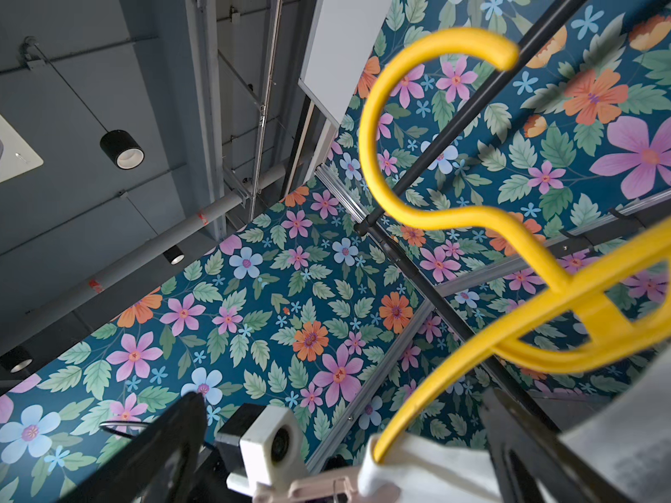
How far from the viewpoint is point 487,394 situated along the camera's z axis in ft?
0.297

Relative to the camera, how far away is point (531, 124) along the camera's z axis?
464 millimetres

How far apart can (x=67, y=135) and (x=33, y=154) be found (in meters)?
1.138

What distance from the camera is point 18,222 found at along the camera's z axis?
96.86 inches

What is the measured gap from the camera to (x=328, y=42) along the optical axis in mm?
753

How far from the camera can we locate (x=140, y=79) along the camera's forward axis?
2.249 metres

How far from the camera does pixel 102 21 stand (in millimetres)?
1796

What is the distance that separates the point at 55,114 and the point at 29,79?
283 mm

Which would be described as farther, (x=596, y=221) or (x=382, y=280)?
(x=382, y=280)

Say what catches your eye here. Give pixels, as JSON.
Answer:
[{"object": "yellow hanger", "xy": [368, 130]}]

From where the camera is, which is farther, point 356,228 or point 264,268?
point 264,268

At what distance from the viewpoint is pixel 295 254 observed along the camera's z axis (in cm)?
83.8

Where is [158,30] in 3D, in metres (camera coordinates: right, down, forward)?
(-1.285, -1.501, 2.027)

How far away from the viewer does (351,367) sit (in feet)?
2.574

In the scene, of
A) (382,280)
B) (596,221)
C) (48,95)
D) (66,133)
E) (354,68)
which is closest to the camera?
(596,221)

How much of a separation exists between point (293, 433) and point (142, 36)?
2.771 metres

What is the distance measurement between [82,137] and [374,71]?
276.3cm

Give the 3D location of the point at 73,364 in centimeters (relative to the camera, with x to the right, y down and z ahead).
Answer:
(-54.1, 21.7, 59.2)
